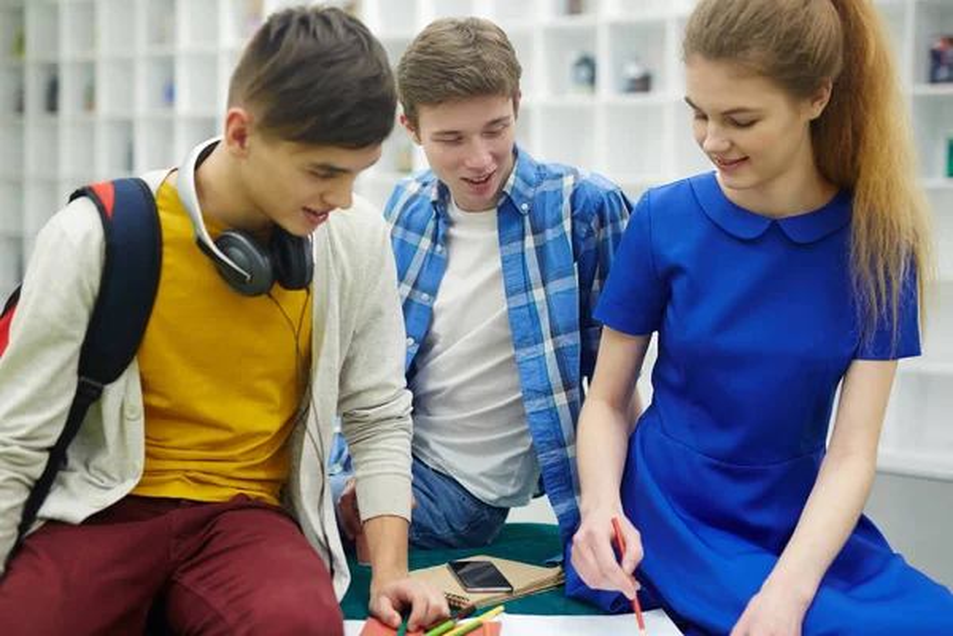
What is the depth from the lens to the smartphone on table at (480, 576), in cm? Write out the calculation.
Edges: (447, 564), (513, 590)
Actual size across the line of sight ≈ 10.0 cm
Size in pixels = √((513 − 447)² + (590 − 564)²) = 71 px
Focal length ≈ 1010 px
Depth = focal length × actual size / size in pixels = 1010 × 10.0 / 71 = 142.3 cm
